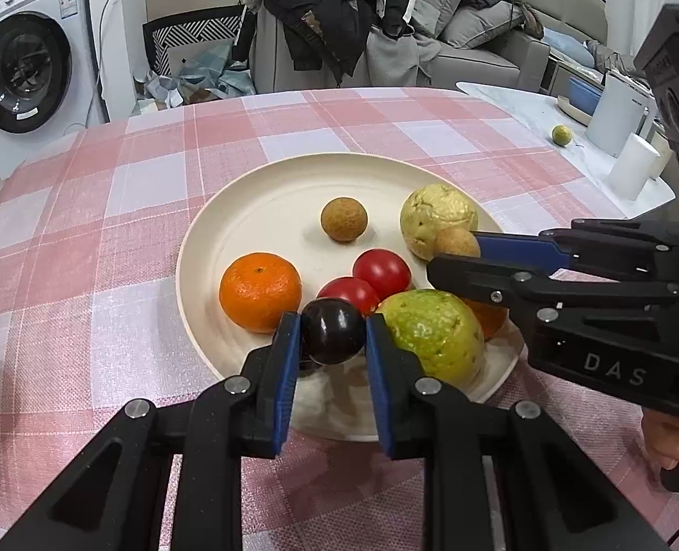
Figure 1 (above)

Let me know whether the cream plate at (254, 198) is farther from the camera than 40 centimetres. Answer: No.
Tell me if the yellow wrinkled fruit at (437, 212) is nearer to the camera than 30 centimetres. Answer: Yes.
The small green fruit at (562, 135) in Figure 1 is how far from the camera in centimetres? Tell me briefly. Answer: Close to 56.0 centimetres.
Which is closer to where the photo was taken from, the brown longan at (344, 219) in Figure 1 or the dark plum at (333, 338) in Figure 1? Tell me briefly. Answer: Should be the dark plum.
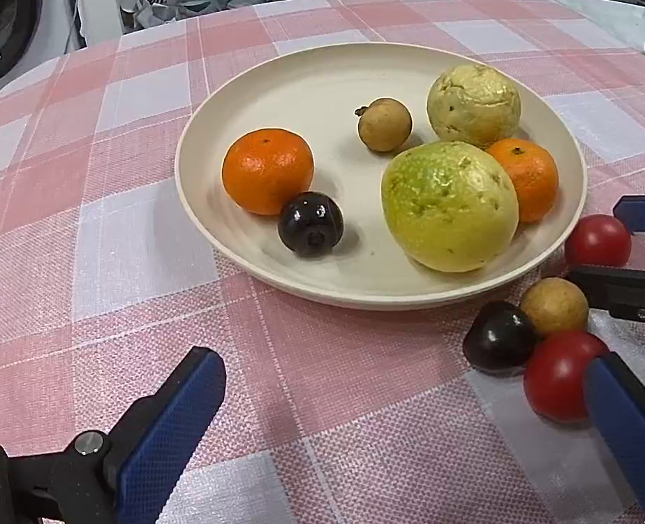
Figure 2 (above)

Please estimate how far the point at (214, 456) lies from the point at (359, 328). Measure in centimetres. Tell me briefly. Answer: 7.1 centimetres
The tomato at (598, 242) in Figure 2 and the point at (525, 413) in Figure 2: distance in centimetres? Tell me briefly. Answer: Straight line: 7.5 centimetres.
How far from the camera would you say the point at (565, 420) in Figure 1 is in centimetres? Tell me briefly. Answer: Looks like 14.4 centimetres.
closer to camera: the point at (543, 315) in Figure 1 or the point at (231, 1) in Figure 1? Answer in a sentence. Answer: The point at (543, 315) in Figure 1 sits closer.
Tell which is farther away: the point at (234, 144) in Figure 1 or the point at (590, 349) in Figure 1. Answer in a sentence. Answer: The point at (234, 144) in Figure 1 lies farther out.
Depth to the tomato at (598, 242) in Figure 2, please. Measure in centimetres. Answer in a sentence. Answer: The camera is 14.5 centimetres from the tomato at (598, 242) in Figure 2.
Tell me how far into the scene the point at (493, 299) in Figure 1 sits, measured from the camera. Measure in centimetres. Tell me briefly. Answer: Depth: 12.1 centimetres.
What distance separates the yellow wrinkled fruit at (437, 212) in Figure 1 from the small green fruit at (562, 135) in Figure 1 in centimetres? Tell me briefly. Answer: About 64.2 centimetres.
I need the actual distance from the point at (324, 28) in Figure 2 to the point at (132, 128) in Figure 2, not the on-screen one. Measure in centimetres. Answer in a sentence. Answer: I get 19.1 centimetres.
